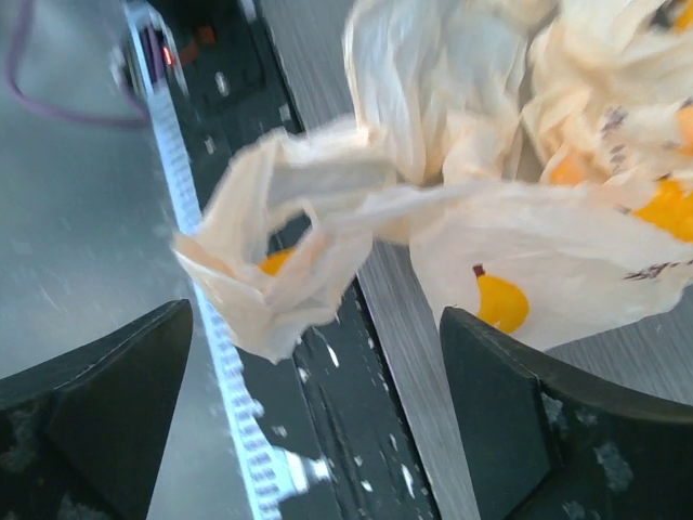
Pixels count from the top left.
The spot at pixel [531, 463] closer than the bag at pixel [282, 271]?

Yes

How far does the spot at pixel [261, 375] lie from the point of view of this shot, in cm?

34.8 cm

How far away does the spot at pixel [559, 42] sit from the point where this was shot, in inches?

9.2 in

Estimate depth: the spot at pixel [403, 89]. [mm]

244 mm

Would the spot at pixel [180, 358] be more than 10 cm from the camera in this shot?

Yes

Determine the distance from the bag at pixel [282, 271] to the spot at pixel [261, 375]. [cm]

20.5 cm

